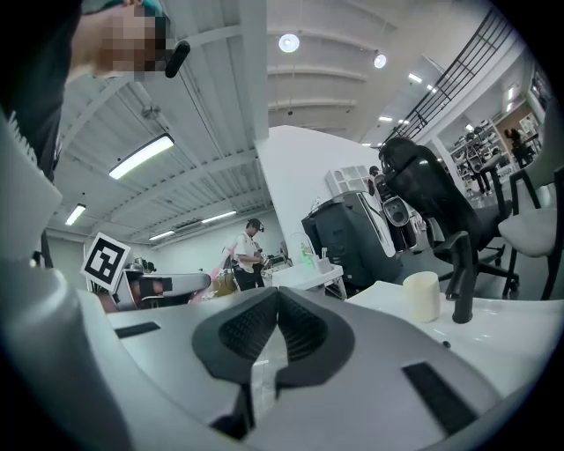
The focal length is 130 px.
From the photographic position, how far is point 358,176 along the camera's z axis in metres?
2.59

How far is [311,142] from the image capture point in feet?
9.79

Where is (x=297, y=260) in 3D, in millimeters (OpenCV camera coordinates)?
(192, 437, 1501)

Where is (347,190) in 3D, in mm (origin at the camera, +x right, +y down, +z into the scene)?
(1337, -641, 2464)

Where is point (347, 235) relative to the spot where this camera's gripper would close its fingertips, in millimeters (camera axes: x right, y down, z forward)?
(638, 70, 1071)

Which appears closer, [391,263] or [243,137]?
[391,263]

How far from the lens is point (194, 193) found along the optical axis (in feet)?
9.85

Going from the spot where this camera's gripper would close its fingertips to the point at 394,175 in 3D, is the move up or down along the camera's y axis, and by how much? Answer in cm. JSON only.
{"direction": "up", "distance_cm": 33.3}

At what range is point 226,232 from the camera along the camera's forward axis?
13.990 feet

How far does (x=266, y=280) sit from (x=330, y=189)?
7.074 feet

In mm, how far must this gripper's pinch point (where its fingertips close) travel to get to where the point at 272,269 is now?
1780

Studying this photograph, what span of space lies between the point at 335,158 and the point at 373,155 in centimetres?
128.1

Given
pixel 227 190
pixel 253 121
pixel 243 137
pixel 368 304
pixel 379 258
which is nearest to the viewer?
pixel 368 304

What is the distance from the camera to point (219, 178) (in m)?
2.84

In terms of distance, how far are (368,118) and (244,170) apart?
21.864ft

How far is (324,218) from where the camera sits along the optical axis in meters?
1.40

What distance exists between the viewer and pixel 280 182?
173.9 cm

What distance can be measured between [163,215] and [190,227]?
0.99 meters

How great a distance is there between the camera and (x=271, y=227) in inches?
178.83

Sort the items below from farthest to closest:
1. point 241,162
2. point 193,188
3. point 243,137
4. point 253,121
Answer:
1. point 193,188
2. point 241,162
3. point 243,137
4. point 253,121

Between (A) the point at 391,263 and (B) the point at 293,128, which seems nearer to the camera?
(A) the point at 391,263

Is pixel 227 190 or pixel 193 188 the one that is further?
pixel 227 190

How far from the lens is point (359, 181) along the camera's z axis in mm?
2555

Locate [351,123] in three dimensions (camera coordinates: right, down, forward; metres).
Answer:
(3.728, -5.252, 5.615)

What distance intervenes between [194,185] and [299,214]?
2.59 m

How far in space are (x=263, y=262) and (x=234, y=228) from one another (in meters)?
2.87

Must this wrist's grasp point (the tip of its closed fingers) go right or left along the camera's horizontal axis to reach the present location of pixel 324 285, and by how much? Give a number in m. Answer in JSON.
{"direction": "right", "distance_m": 0.287}
